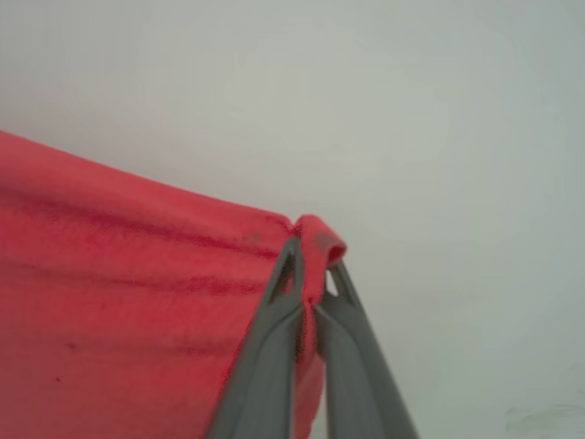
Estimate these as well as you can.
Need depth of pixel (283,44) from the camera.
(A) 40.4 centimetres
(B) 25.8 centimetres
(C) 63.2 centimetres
(B)
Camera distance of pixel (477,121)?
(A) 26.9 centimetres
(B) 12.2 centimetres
(A)
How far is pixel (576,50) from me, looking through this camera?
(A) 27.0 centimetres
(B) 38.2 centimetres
(A)
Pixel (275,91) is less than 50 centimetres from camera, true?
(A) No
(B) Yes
(B)
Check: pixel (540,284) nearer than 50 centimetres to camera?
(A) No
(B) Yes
(B)
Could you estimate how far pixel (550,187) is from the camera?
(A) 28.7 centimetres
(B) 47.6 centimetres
(A)
